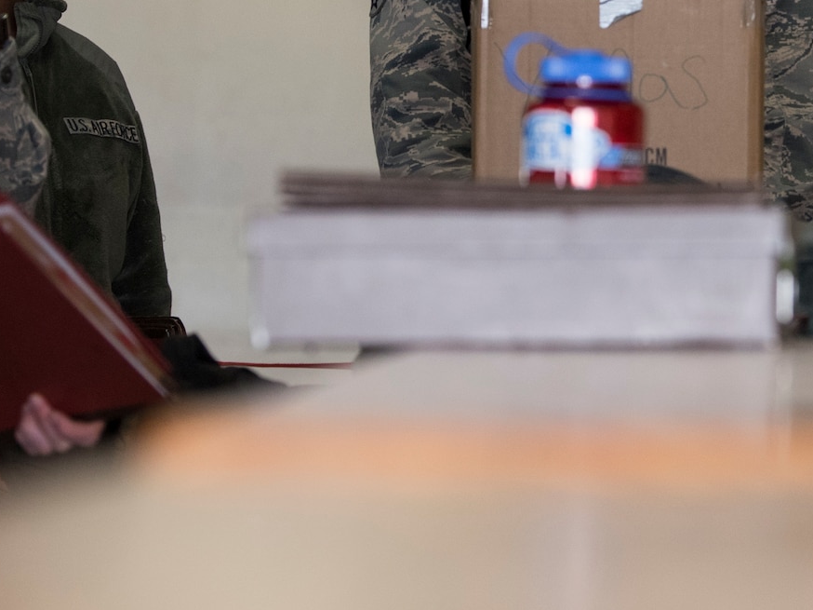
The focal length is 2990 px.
Tell me which of the maroon folder and the surface at <423, 109> is more distant from the lens. -> The surface at <423, 109>
What is the depth value of the cardboard box at <663, 57>? Roughly is fine. -> 3.1 meters
Depth estimate for the surface at <121, 159>, please. Roughly is fine. -> 4.2 meters
How much distance lies between the maroon folder at <5, 319> and the surface at <396, 209>, point to point? Roughly is fine. -> 0.5 meters
How far does the surface at <396, 209> lie from the point of view of this shot? Roughly is fine. -> 2.3 meters
Estimate the camera's range to the surface at <563, 235>. Roughly is fine. -> 2.3 meters
